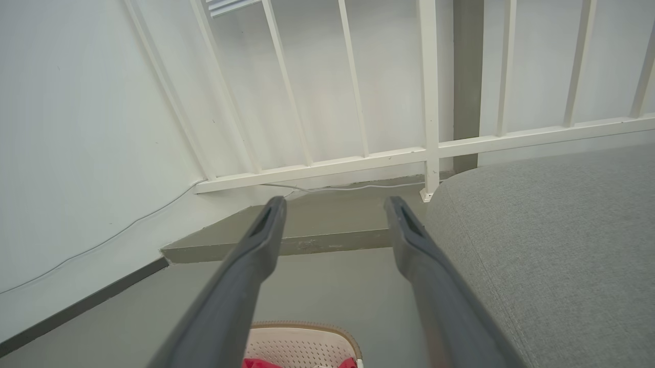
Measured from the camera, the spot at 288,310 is 26.3 inches away.
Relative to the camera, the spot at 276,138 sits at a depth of 42.2 inches.
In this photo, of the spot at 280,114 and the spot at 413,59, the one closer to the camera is the spot at 413,59.
